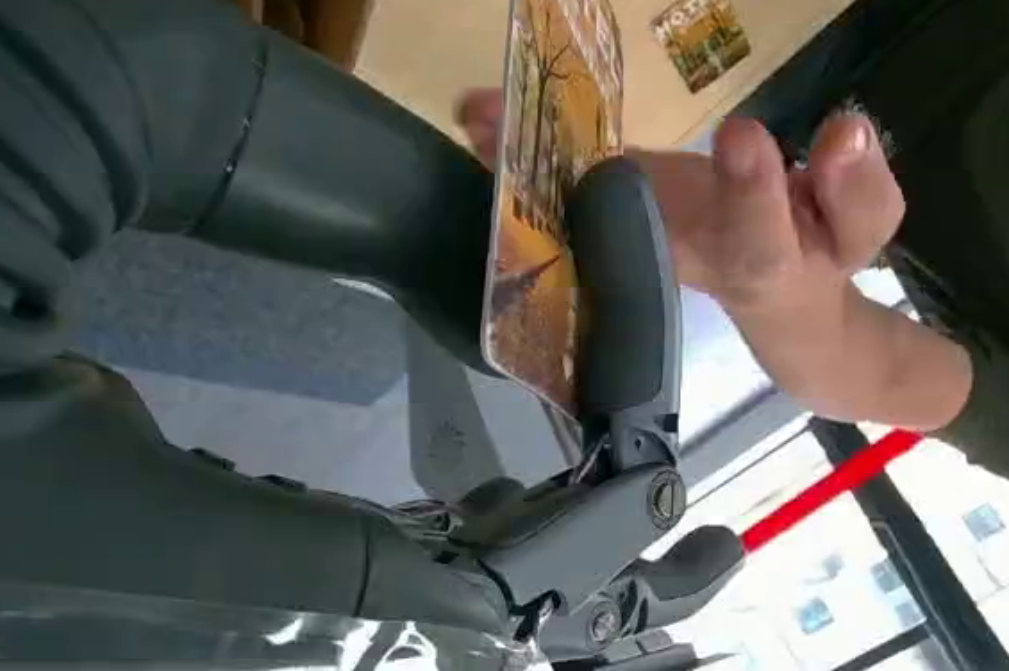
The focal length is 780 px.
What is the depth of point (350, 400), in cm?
208.0
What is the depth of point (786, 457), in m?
3.370
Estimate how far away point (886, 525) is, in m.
3.116
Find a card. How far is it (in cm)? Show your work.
Location: (700, 33)
Edge pixels: (670, 56), (735, 14)
Apparent size = √((735 - 670)² + (56 - 14)²) = 77 px
Physical size ≈ 5.2 cm
Depth = focal length · physical size / apparent size = 780 · 5.2 / 77 = 52.7 cm
